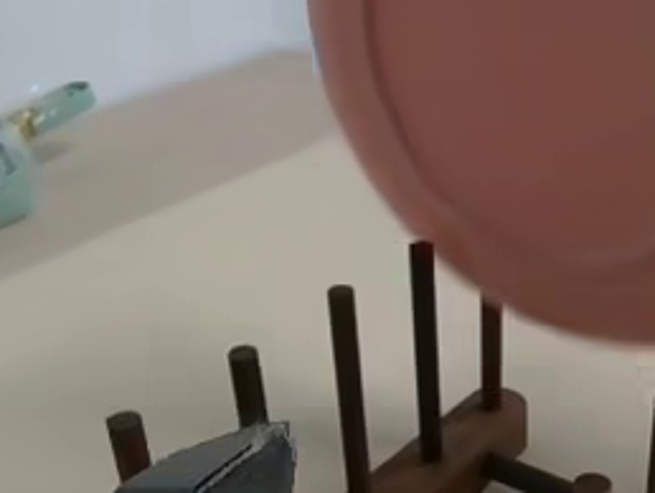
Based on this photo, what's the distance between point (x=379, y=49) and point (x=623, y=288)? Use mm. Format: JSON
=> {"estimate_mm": 90}
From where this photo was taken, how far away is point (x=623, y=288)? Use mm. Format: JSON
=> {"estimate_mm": 264}
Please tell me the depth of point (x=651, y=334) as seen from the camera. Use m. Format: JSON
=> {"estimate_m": 0.271}
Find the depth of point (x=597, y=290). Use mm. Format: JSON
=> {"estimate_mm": 270}
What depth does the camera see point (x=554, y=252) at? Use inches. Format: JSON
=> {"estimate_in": 10.7}
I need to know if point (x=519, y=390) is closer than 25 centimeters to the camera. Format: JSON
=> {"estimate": false}
